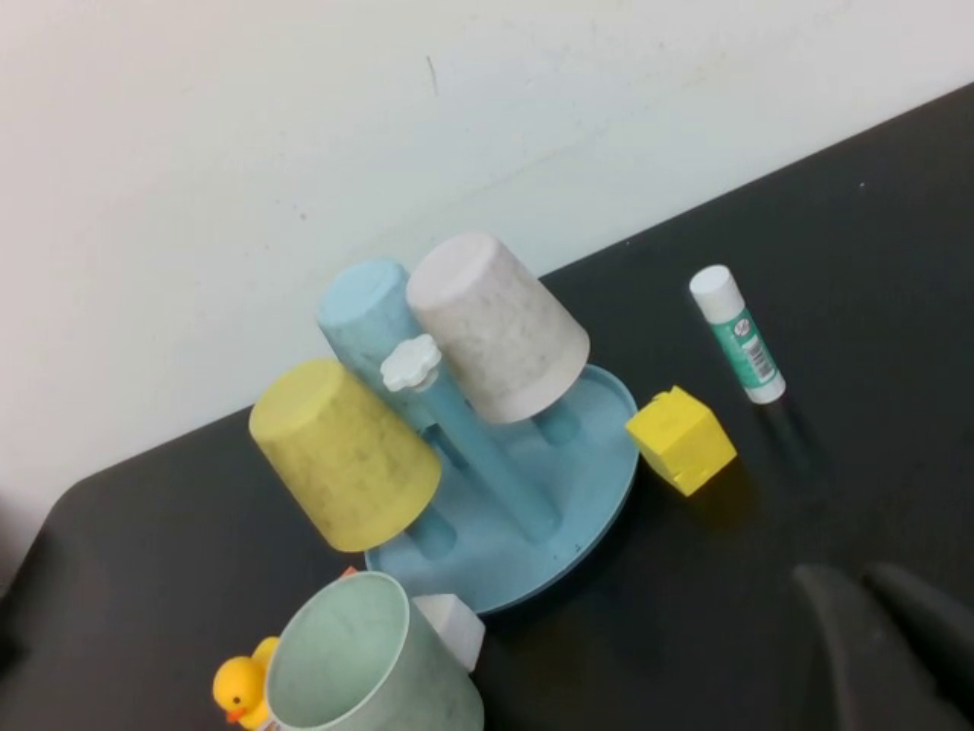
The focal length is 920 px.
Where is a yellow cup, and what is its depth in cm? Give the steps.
Pixel: (353, 463)
Opposite edges: (288, 371), (404, 528)
Apparent span = √((404 − 288)² + (528 − 371)²) = 195 px
Real span ≈ 8.2 cm
Depth = focal length × real span ÷ apparent span = 920 × 8.2 ÷ 195 = 38.7 cm
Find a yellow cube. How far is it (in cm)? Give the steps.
Pixel: (677, 434)
Opposite edges: (650, 402), (712, 475)
Apparent span = √((712 − 650)² + (475 − 402)²) = 96 px
Real span ≈ 4.1 cm
Depth = focal length × real span ÷ apparent span = 920 × 4.1 ÷ 96 = 39.3 cm
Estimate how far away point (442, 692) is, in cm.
35.1
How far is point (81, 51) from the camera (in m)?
0.525
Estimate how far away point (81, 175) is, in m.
0.583
